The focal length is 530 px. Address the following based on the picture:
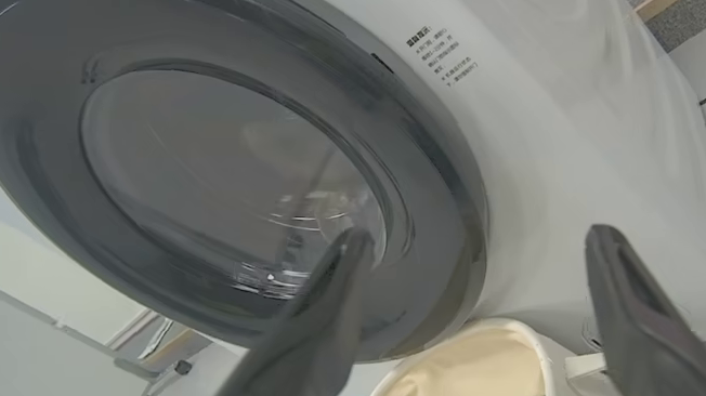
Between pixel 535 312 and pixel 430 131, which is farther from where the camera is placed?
pixel 535 312

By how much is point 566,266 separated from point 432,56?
0.833ft

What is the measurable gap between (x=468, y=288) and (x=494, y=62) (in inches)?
8.70

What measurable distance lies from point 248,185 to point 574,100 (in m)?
0.361

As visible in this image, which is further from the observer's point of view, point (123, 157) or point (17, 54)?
point (123, 157)

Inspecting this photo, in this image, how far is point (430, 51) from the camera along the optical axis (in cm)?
38.1

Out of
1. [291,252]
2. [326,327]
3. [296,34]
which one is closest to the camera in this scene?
[326,327]

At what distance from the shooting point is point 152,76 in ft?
1.594

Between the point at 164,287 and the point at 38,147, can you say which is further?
the point at 164,287

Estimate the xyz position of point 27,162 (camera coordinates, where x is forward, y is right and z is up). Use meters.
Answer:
(0.589, -0.308, 0.036)

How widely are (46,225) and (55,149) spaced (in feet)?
0.322

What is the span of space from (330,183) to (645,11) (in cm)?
71.9

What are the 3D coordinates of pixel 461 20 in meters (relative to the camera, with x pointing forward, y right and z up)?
(0.357, 0.074, 0.124)

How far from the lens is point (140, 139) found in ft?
1.931

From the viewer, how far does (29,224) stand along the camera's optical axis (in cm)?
69.3

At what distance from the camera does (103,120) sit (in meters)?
0.571

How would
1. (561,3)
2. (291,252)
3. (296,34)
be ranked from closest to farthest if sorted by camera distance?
(296,34) → (561,3) → (291,252)

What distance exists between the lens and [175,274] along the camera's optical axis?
0.695 m

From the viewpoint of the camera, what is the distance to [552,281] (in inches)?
20.40

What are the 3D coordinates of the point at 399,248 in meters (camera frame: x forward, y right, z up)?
(0.510, 0.044, -0.048)

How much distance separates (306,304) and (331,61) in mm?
298

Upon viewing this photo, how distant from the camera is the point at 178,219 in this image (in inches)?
26.55

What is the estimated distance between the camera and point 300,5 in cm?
37.1
